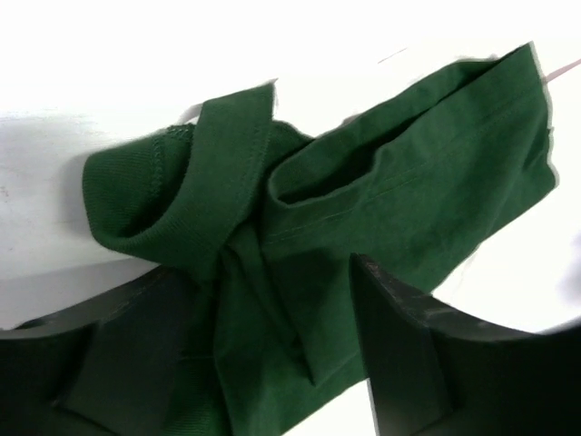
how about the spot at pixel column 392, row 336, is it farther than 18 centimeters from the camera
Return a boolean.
false

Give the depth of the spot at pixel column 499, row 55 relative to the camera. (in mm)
217 millimeters

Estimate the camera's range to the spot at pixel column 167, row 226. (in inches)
4.3 inches

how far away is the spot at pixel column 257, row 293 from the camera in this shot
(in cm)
14.7 centimeters

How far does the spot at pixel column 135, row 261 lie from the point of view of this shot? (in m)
0.140 meters

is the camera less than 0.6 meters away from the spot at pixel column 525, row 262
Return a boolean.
true

